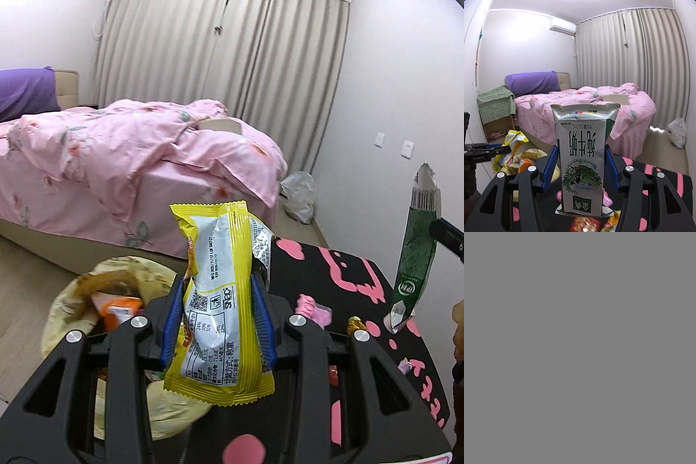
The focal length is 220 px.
**How far is the black-and-pink worktop at [354, 271] from where the picture was taken? Roughly is fine.**
21 in

**Which is the more faraway one, the orange packet at [118, 310] or the yellow snack wrapper at [218, 303]?**
The orange packet

**Estimate the camera's range to the trash bag at [75, 307]. Roughly is fine.**
10 in

